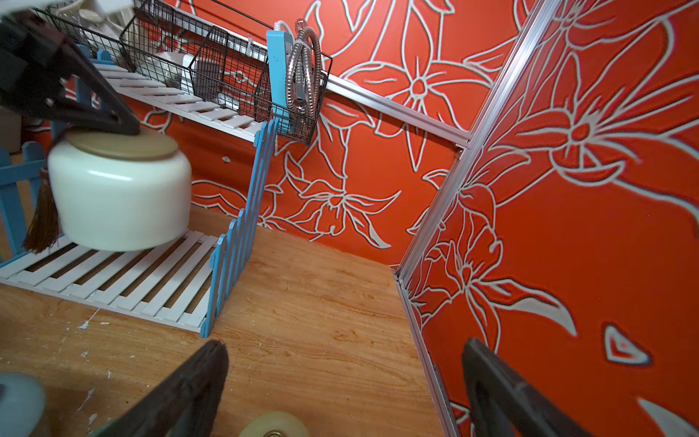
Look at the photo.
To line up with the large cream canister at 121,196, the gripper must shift left.
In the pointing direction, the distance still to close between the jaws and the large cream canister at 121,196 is 7 inches.
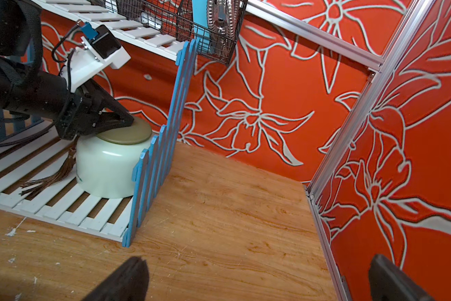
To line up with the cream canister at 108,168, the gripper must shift left.
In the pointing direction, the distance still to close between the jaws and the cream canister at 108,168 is 10 inches.
